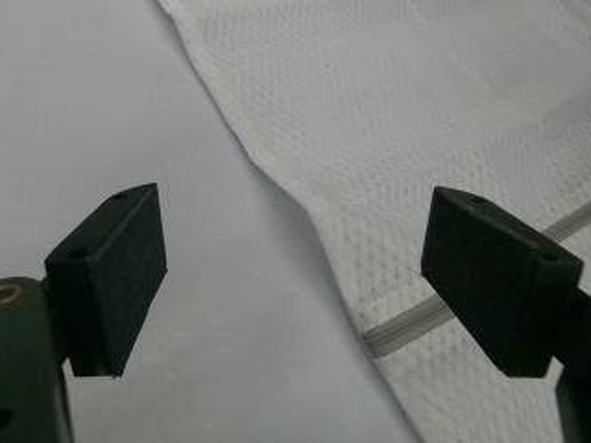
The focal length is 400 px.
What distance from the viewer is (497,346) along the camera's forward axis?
0.281 ft

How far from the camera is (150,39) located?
0.237 metres

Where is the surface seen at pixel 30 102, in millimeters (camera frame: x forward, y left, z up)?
(193, 134, 60)

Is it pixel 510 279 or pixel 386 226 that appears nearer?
pixel 510 279

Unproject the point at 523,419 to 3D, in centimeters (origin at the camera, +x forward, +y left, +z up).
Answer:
(18.2, -10.0, -8.7)

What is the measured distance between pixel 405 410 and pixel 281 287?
73 millimetres

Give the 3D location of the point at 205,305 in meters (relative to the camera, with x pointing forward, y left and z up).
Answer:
(0.169, 0.039, -0.036)

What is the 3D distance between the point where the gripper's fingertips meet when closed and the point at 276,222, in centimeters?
9.1

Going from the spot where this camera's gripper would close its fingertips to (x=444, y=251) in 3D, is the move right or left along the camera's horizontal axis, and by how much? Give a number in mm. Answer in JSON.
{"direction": "right", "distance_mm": 40}

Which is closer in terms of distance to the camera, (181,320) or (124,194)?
(124,194)

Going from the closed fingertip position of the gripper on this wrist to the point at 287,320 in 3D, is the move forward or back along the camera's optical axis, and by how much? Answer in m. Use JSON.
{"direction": "forward", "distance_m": 0.068}

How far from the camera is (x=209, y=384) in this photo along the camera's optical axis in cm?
15.5

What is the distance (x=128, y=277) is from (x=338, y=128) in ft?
0.603

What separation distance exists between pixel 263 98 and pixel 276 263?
0.344 feet

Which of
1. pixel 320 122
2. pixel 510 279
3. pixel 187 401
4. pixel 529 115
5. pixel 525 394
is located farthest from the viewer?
pixel 529 115

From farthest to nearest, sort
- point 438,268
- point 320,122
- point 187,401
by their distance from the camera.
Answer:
point 320,122 → point 187,401 → point 438,268

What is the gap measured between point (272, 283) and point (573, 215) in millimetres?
198

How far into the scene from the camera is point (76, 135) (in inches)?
7.52

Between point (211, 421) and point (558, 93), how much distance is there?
339mm

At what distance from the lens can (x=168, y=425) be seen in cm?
14.4

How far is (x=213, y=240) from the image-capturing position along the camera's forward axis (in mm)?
184

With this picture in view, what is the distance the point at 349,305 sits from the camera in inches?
7.30

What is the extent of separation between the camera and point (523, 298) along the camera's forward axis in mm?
79

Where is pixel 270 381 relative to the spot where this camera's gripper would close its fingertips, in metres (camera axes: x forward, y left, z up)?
(0.054, 0.007, -0.069)

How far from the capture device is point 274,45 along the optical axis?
0.862 feet

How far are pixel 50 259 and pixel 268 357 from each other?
115 millimetres

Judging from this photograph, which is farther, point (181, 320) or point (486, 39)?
point (486, 39)
